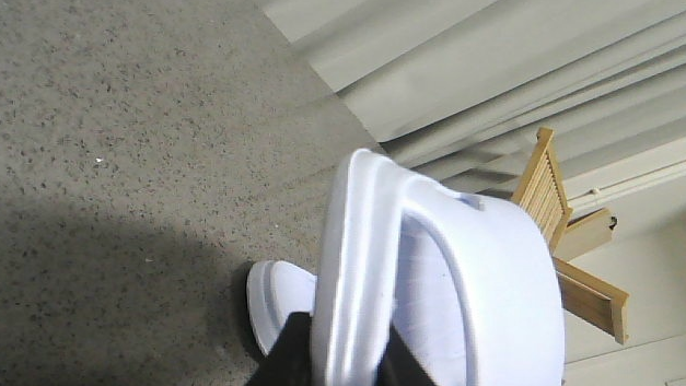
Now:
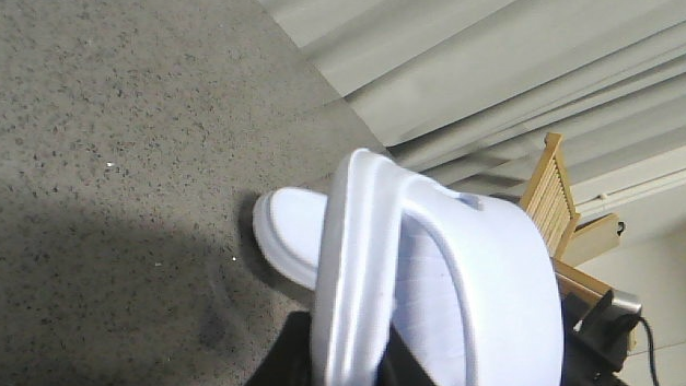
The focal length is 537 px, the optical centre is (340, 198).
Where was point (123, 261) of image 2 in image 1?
[113, 257]
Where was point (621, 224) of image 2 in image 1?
[614, 219]
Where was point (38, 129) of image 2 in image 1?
[26, 124]
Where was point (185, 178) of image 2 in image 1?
[175, 174]
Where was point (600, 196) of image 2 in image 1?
[592, 191]
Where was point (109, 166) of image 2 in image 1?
[99, 162]
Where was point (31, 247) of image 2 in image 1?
[18, 243]
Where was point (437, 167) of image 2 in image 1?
[429, 163]
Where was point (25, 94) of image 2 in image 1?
[12, 89]
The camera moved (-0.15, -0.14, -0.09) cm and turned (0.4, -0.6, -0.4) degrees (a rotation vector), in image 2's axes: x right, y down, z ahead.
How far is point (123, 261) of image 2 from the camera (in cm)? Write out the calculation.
Same point in image 1: (113, 257)
Lens distortion: small
Without the rotation = (113, 257) rotated by (-0.4, 0.6, 0.4) degrees = (119, 259)
Shift in x = 119 - 123 = -4 px, too small to triangulate
Depth ≈ 28.7 cm
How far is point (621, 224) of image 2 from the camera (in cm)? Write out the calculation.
Same point in image 1: (614, 219)
Lens distortion: small
Without the rotation = (614, 219) rotated by (-0.4, 0.6, 0.4) degrees = (621, 225)
Shift in y = 225 - 224 = 1 px, too small to triangulate
Depth ≈ 152.4 cm
